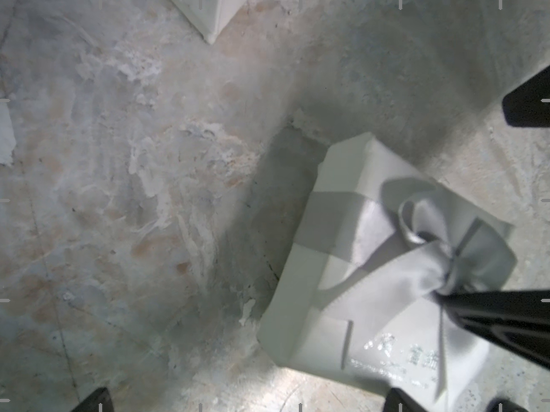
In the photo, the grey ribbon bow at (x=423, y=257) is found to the right of the gripper.
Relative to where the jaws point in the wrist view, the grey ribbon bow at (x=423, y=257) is 36 millimetres up.
